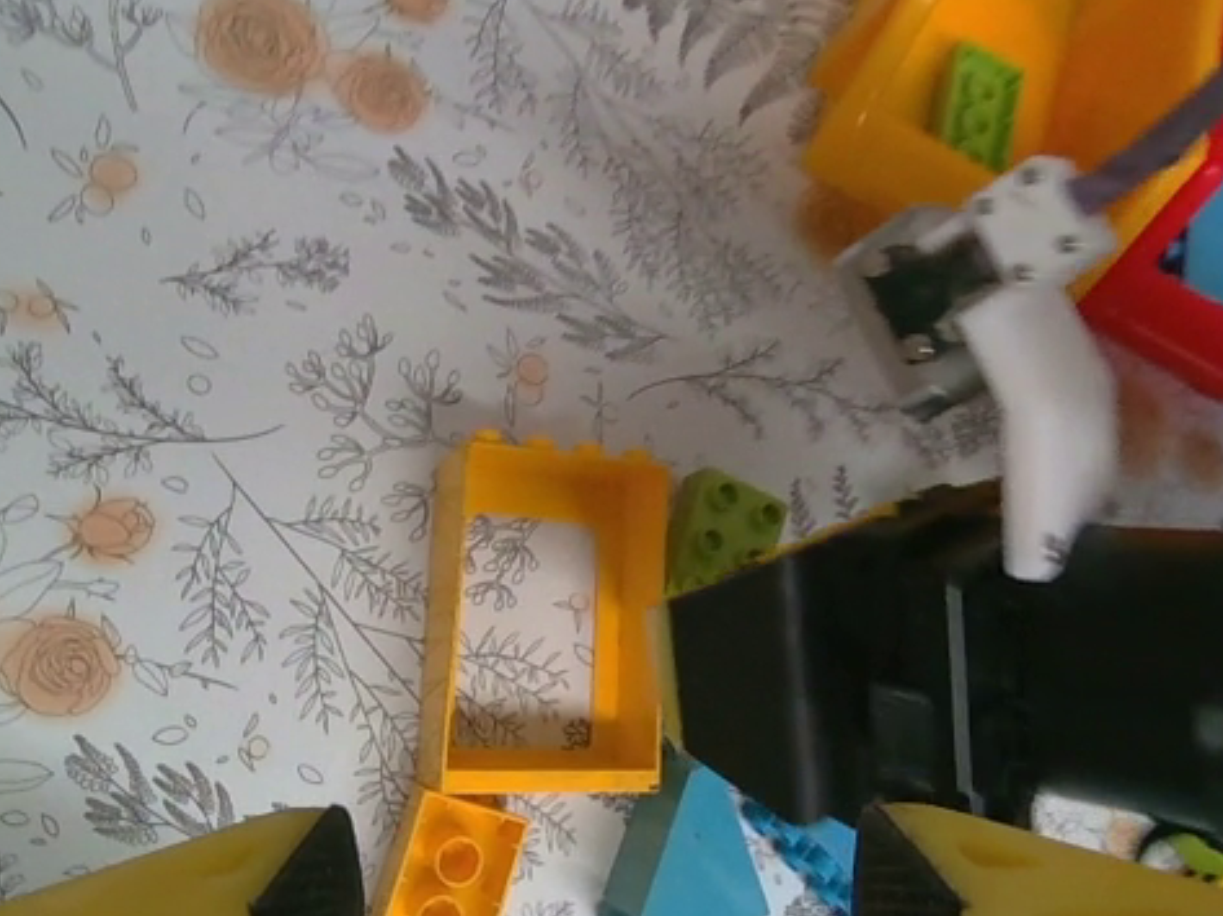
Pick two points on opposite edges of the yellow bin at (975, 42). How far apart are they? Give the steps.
True size: about 13.6 cm
Opposite edges: (833, 42), (1221, 42)
Size in the image = 1221 - 833 = 388 px
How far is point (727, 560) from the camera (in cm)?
32.0
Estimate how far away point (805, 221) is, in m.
0.378
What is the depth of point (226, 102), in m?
0.314
